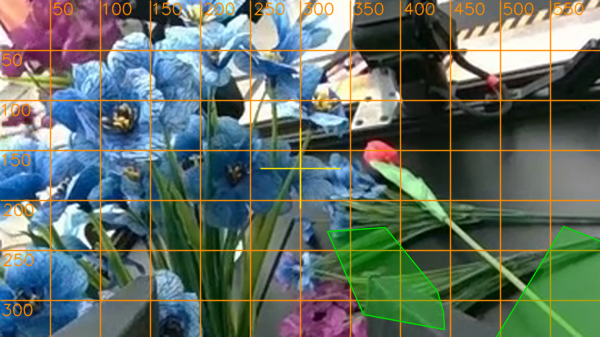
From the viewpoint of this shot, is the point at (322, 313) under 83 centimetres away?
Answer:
yes
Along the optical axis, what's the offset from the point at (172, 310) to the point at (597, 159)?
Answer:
32.6 centimetres
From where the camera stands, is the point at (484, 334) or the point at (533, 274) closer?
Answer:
the point at (484, 334)
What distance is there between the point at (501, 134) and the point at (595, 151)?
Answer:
8.7 centimetres
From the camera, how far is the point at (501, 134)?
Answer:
56.6 centimetres
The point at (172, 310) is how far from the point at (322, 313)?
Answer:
26.1 centimetres
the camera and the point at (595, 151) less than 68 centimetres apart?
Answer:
yes
